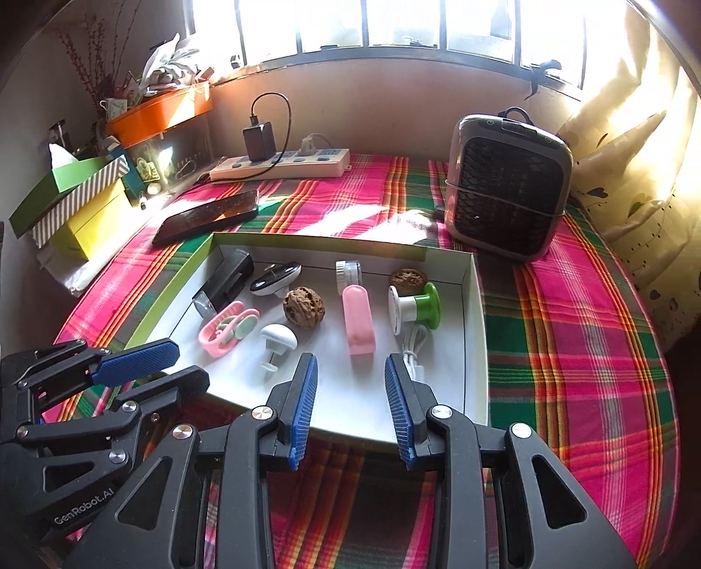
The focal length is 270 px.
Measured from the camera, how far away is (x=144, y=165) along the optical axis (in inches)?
17.07

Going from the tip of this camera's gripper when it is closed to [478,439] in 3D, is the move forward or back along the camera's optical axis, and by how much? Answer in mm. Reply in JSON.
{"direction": "back", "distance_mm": 62}

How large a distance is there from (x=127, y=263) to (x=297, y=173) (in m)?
0.296

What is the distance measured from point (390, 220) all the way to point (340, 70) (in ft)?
1.163

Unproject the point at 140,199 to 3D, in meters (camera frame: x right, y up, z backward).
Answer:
(-0.447, 0.202, -0.426)

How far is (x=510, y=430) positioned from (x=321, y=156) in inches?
16.60

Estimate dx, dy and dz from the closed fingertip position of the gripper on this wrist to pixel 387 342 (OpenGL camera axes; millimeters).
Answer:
(27, 3, -58)

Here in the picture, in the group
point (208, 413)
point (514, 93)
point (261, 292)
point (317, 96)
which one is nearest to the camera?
point (208, 413)

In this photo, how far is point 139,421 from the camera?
0.075 meters

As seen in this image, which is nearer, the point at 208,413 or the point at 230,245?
the point at 208,413

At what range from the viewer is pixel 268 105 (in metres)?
0.459

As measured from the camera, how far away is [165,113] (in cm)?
34.4

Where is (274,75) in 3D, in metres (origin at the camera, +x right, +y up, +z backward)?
(-0.153, 0.451, -0.407)

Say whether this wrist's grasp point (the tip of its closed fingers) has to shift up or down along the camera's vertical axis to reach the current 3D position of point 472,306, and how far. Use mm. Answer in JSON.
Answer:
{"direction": "up", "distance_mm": 28}

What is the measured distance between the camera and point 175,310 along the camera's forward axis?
201 mm

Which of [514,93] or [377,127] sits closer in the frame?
[514,93]

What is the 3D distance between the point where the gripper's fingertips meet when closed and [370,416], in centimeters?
4.6

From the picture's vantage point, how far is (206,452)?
6.2 centimetres

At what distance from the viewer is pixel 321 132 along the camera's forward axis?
48.1cm

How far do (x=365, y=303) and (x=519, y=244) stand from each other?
0.529 feet

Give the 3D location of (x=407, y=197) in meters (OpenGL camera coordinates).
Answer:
(0.078, 0.128, -0.335)

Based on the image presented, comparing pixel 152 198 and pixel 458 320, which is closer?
pixel 458 320

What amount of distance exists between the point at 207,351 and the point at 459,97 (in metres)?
0.523

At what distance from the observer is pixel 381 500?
0.117 meters

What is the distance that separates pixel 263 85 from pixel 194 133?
19.1cm

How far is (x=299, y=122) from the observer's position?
18.73 inches

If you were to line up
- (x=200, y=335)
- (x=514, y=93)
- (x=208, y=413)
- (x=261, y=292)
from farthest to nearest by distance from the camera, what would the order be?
1. (x=514, y=93)
2. (x=261, y=292)
3. (x=200, y=335)
4. (x=208, y=413)
